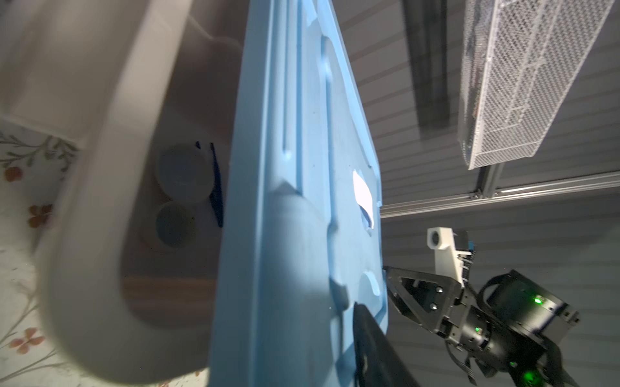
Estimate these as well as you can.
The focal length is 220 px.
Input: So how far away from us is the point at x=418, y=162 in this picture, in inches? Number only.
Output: 26.5
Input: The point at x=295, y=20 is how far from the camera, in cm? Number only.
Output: 10.3
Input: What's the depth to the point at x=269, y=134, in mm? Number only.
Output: 74
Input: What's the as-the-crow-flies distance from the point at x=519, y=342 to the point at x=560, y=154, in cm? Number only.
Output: 59.1
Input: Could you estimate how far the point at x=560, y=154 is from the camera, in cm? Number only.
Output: 59.5
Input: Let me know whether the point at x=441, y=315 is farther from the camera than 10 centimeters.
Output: yes
